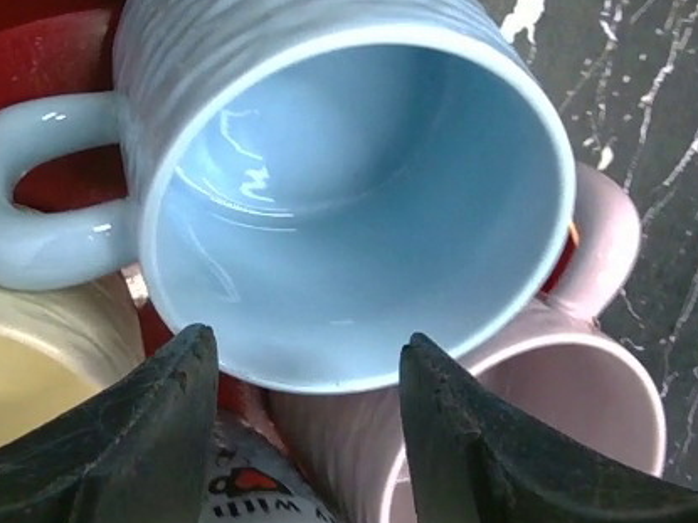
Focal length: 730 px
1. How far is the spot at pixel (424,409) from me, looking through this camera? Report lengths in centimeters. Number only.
11.3
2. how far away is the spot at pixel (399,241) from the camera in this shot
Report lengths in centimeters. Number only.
20.2
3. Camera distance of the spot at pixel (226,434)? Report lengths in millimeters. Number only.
218
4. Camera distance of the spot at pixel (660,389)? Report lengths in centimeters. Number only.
33.5
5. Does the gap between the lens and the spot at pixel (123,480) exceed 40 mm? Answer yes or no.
yes
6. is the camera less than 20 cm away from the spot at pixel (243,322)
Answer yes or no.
yes
